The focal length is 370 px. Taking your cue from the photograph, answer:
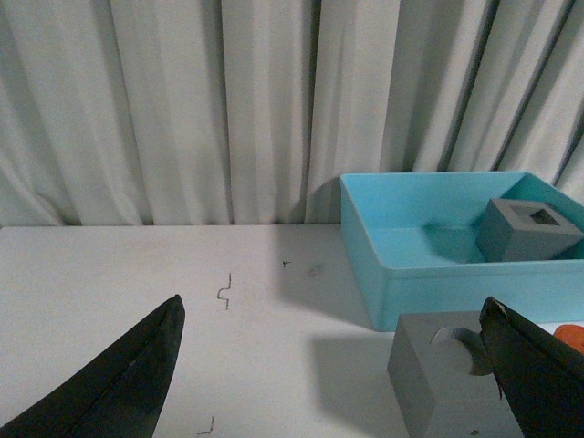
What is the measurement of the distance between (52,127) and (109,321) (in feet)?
0.937

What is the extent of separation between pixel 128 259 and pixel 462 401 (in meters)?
0.472

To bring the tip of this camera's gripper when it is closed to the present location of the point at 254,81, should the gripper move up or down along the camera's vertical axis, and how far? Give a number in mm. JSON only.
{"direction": "up", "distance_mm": 212}

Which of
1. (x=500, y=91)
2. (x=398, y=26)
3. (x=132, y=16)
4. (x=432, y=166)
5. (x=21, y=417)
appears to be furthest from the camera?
(x=432, y=166)

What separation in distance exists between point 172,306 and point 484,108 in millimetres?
568

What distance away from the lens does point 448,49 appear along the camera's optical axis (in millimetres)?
484

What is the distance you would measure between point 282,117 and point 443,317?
33.9 centimetres

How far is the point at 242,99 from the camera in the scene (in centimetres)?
49.8

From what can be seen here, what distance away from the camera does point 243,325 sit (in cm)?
44.1

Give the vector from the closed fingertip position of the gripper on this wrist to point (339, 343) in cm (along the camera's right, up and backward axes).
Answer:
(4.6, -11.5, -31.6)

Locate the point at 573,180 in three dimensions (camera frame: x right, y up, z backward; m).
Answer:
(0.481, 0.076, -0.616)

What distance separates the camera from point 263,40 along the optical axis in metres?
0.458

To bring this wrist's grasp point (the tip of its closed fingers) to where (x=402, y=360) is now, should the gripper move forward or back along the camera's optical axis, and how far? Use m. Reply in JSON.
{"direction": "forward", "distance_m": 0.233}

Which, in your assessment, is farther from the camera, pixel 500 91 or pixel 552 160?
pixel 552 160

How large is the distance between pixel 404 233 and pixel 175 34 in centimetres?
44.9

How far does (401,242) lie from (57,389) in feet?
1.870

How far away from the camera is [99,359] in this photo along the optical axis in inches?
2.91

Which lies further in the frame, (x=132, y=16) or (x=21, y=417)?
(x=132, y=16)

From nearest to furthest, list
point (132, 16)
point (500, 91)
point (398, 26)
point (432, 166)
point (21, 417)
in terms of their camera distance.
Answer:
point (21, 417) → point (132, 16) → point (398, 26) → point (500, 91) → point (432, 166)

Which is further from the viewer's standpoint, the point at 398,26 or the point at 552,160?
the point at 552,160

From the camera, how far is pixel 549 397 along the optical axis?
7.6 centimetres

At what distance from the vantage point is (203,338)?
42.4cm

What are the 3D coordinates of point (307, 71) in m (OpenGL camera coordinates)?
(0.021, 0.207, -0.491)

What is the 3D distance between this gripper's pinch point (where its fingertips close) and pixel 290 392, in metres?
0.303

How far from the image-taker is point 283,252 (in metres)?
0.563

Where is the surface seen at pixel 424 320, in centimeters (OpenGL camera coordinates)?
(12.3, -8.9, -33.4)

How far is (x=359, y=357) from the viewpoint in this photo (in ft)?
1.317
